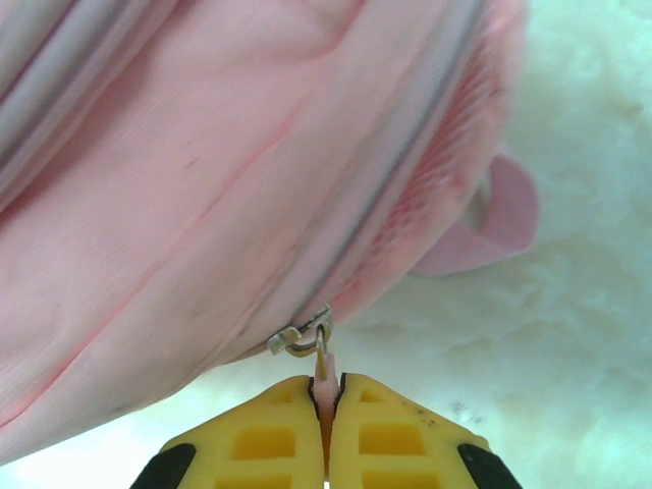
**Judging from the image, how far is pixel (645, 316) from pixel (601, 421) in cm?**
Approx. 4.9cm.

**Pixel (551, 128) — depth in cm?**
Approx. 17.4cm.

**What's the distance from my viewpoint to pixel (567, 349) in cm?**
Approx. 16.5cm.

